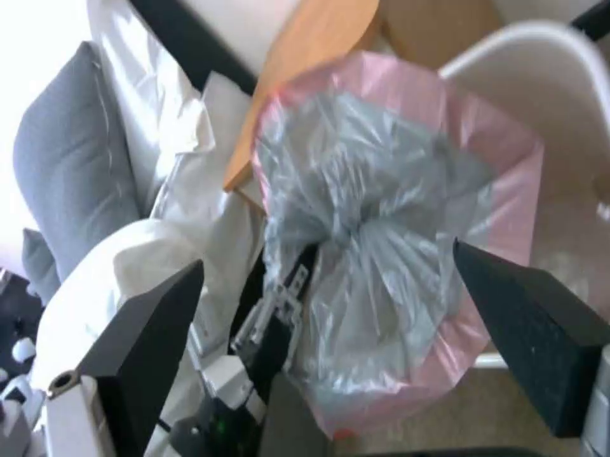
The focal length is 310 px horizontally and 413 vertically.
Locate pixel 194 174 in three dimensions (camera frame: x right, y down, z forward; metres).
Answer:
(-0.233, -0.084, 0.634)

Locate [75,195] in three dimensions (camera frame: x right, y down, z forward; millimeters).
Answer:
(-462, -48, 606)

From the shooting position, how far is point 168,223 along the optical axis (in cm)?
55.4

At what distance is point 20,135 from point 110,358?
0.827 meters

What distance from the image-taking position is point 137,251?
0.420 m

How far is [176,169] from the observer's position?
24.63 inches

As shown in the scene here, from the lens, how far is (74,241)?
0.612 m

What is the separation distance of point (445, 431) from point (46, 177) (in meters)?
0.872

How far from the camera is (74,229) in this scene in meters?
0.610

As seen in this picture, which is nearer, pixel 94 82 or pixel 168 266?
pixel 168 266

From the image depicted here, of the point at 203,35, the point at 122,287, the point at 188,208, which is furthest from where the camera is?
the point at 203,35

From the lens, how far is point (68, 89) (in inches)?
24.37

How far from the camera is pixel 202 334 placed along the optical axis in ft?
1.611

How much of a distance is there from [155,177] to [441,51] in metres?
0.603

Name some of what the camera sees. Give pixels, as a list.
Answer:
- bag (381, 241)

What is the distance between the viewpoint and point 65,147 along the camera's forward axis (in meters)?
0.611

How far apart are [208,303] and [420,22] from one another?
420mm

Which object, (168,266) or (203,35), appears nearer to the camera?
(168,266)
